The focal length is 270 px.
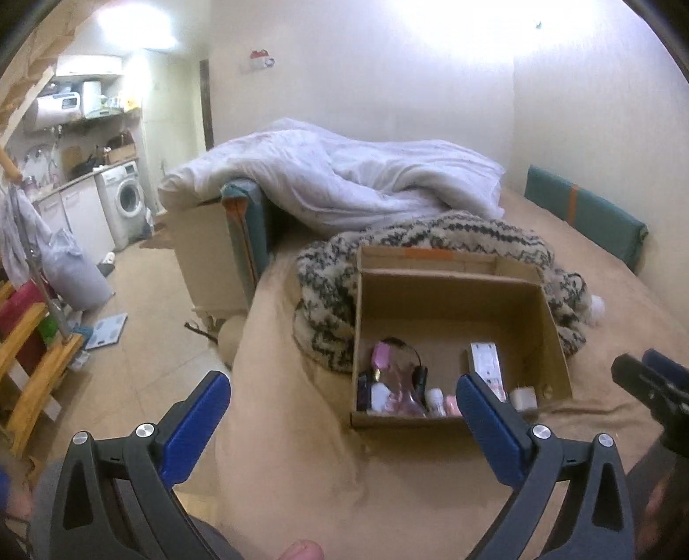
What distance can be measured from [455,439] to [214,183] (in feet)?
2.412

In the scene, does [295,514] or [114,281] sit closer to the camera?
[295,514]

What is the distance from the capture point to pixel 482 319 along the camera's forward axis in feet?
1.340

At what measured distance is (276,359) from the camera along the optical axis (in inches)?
15.79

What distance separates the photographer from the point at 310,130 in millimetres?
1355

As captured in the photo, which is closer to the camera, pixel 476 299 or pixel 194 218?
pixel 476 299

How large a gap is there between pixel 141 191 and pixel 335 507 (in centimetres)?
306.2

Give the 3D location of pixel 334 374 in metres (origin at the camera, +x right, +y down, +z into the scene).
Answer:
(-0.015, 0.137, 0.376)

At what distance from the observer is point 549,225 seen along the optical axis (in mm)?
986

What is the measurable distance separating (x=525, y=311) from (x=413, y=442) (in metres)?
0.269

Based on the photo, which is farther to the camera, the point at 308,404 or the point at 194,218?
the point at 194,218

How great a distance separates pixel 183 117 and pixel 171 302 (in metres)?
2.776

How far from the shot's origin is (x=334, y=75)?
51.68 inches

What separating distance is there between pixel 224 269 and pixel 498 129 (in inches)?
74.45

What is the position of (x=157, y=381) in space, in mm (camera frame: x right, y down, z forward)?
(-756, 398, 842)

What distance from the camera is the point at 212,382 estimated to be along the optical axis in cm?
9.1

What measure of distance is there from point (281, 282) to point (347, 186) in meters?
0.298

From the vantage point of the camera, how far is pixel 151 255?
1.791 m

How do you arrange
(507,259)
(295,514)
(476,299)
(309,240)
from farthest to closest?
(309,240)
(507,259)
(476,299)
(295,514)

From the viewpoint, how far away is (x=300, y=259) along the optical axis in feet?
1.887

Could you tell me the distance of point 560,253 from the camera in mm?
746

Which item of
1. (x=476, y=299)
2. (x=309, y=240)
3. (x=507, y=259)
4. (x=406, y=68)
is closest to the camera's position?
(x=476, y=299)

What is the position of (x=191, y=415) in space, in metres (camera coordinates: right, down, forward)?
(-0.052, 0.045, 0.072)
